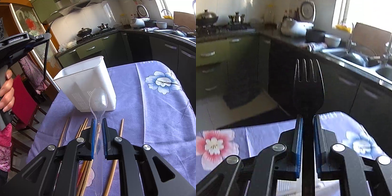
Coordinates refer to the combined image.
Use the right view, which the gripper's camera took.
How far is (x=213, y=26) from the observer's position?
142.5 cm

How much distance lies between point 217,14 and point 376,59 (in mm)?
1948

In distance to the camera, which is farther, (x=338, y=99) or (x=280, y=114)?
(x=280, y=114)

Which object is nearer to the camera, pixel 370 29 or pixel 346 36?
pixel 370 29

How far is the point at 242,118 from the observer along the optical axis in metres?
1.49

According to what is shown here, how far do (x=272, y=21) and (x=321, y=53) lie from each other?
146.4 cm

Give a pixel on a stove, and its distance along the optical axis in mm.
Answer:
(220, 27), 1498 mm

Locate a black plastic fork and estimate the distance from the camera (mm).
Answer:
(308, 82), 122 mm

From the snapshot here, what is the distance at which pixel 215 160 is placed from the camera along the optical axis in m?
0.34

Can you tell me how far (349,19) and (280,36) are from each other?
768 mm

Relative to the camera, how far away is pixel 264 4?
6.156 feet

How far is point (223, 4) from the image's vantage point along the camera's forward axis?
1.51m

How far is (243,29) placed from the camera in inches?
59.57

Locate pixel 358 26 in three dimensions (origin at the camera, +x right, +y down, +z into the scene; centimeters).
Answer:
(60.5, -67.3, 118.2)

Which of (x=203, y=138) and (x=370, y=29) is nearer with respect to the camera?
(x=203, y=138)

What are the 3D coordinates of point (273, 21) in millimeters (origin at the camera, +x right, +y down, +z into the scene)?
(-340, -1170, 2044)

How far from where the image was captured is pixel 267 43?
4.750 feet

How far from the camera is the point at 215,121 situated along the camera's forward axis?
4.544 ft

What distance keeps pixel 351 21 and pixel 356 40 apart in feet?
1.04
